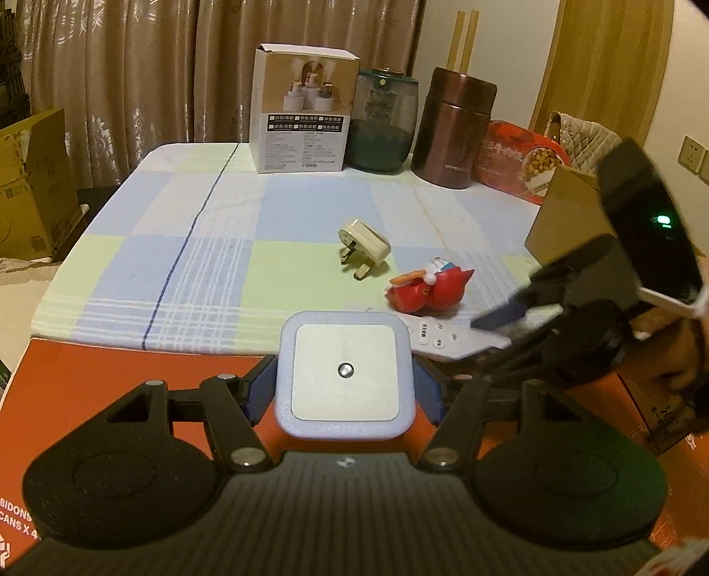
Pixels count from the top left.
Along the camera's viewing axis, pixel (477, 155) is 497 millimeters out.
Of pixel (356, 446) and pixel (543, 212), the one with the larger depth is pixel (543, 212).
Pixel (296, 449) appears at a camera distance of 177 millimeters.
Measured from the camera, pixel (463, 130) is 457 millimeters away.
